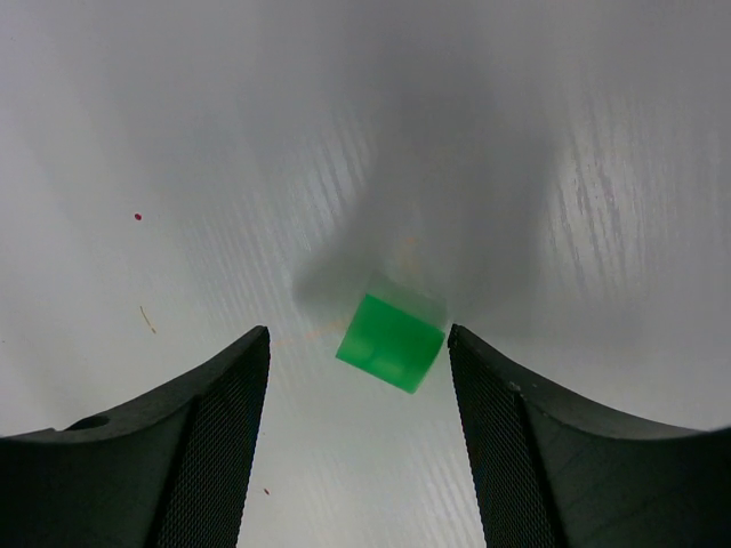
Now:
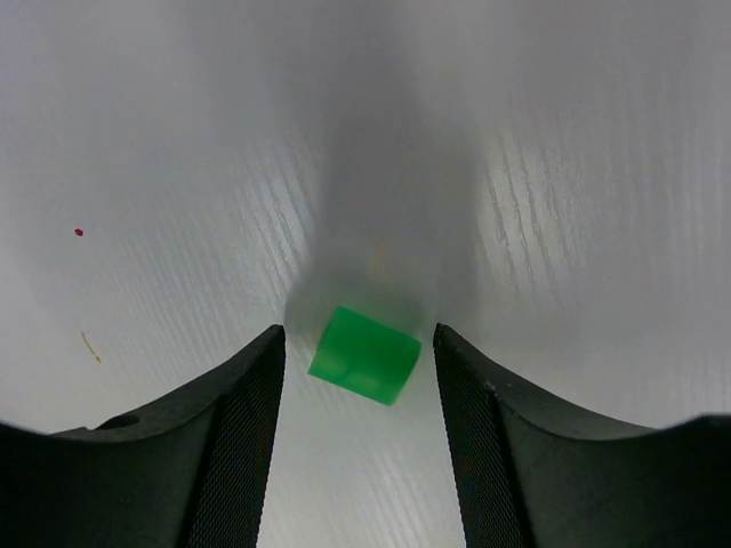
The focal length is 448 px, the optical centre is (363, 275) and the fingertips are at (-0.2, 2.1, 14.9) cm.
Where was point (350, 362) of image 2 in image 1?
[374, 348]
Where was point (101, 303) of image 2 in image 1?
[155, 281]
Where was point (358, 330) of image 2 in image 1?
[382, 317]
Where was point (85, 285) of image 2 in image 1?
[141, 265]
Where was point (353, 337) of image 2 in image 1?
[378, 324]
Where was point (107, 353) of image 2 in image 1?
[162, 325]
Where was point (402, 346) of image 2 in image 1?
[426, 336]
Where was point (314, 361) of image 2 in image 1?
[342, 344]
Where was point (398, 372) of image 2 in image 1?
[420, 362]
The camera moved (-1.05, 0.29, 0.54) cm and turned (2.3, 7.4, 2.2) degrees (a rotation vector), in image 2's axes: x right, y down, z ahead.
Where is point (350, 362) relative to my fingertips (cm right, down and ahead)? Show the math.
Same point in image 1: (374, 348)
Lens distortion: small
With the camera's turn undone = (374, 348) rotated by (-2.3, -7.4, -2.2) degrees = (319, 368)
Disparity in x = 319 − 350 = -31 px
Pixels from centre = 319 − 363 = -44 px
Depth = (focal length × move right − pixels from centre × move ahead) ÷ disparity = (448 × (-1.05) − (-44) × 0.54) ÷ (-31) = (-470.4 − (-23.76)) ÷ (-31) = -446.64 ÷ (-31) = 14.4 cm
Right of the camera = (x − centre x) × depth ÷ focal length = (350 − 363) × 14.4 ÷ 448 = -0.4 cm
Down from the camera = (y − centre y) × depth ÷ focal length = (362 − 275) × 14.4 ÷ 448 = 2.8 cm
From the fingertips = (right, down, depth) − fingertips = (-0.4, 2.8, 14.4) − (-0.2, 2.1, 14.9) = (-0.2, 0.7, -0.5) cm
Between the fingers? yes
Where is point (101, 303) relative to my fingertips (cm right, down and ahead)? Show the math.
Same point in image 1: (155, 281)
Lens distortion: small
With the camera's turn undone = (155, 281) rotated by (-2.3, -7.4, -2.2) degrees = (80, 310)
Disparity in x = 80 − 101 = -21 px
Pixels from centre = 80 − 363 = -283 px
Depth = (focal length × move right − pixels from centre × move ahead) ÷ disparity = (448 × (-1.05) − (-283) × 0.54) ÷ (-21) = (-470.4 − (-152.82)) ÷ (-21) = -317.58 ÷ (-21) = 15.1 cm
Right of the camera = (x − centre x) × depth ÷ focal length = (101 − 363) × 15.1 ÷ 448 = -8.8 cm
Down from the camera = (y − centre y) × depth ÷ focal length = (303 − 275) × 15.1 ÷ 448 = 0.9 cm
From the fingertips = (right, down, depth) − fingertips = (-8.8, 0.9, 15.1) − (-0.2, 2.1, 14.9) = (-8.6, -1.2, 0.2) cm
Between the fingers? no
